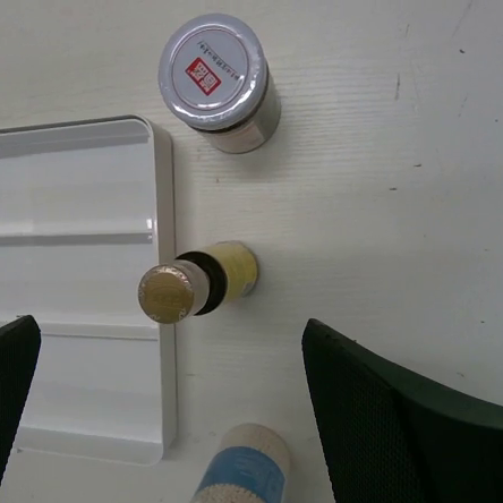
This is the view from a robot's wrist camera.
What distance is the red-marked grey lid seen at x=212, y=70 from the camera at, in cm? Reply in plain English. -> From the viewpoint of this photo, the red-marked grey lid seen at x=212, y=70 is 24.5 cm away.
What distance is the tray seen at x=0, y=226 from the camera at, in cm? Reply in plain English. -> From the viewpoint of this photo, the tray seen at x=0, y=226 is 40.0 cm away.
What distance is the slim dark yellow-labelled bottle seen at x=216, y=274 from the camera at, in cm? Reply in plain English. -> From the viewpoint of this photo, the slim dark yellow-labelled bottle seen at x=216, y=274 is 23.9 cm away.
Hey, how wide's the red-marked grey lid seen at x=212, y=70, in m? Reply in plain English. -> The real-world width of the red-marked grey lid seen at x=212, y=70 is close to 0.060 m.
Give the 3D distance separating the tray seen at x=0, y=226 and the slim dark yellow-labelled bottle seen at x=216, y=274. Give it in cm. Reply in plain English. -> The distance of the tray seen at x=0, y=226 from the slim dark yellow-labelled bottle seen at x=216, y=274 is about 24.9 cm.
